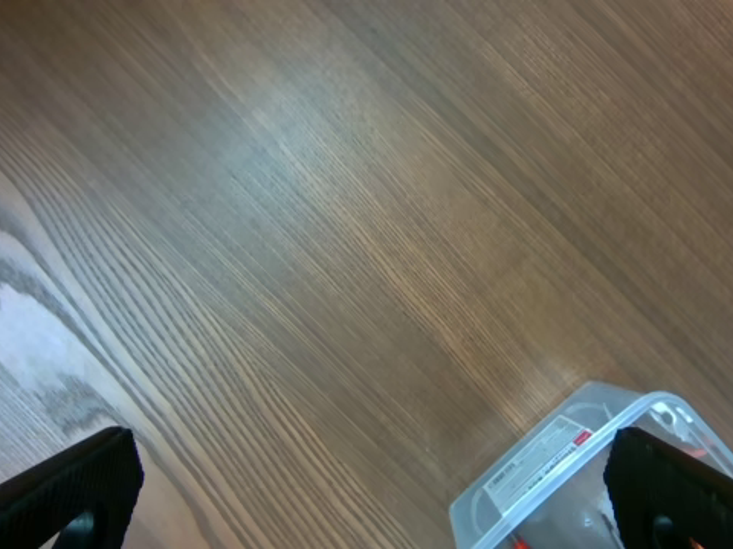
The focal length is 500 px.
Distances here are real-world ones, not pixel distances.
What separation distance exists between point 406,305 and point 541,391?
13.0 cm

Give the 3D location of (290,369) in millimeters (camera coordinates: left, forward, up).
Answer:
(60, 397, -76)

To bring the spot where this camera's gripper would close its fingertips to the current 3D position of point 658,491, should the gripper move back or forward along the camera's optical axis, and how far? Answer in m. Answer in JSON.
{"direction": "back", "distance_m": 0.017}

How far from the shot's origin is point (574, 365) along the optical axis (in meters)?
0.399

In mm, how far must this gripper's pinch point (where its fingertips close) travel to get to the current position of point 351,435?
316

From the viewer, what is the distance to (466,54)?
0.406 meters

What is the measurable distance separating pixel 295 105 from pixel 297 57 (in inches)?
1.59

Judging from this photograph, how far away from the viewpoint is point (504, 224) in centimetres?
40.2

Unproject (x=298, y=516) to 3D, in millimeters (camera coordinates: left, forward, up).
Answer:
(54, 394, -193)

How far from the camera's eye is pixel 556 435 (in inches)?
13.91

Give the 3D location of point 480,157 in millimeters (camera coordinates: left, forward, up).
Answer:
(-93, 403, 95)

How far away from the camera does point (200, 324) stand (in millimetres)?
397

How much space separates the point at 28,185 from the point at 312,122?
231mm

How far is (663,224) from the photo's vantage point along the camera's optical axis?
1.323ft

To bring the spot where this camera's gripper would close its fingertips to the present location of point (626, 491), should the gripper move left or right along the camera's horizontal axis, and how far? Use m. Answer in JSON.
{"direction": "right", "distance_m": 0.046}

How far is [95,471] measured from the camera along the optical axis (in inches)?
3.24

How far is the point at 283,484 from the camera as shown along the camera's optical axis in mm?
395

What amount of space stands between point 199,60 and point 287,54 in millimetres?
72

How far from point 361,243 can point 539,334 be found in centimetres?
16.3

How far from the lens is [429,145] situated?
40.3 centimetres

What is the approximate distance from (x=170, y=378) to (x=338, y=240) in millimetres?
173

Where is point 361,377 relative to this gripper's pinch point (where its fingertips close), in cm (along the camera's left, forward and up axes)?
(0.6, 30.2, -4.8)
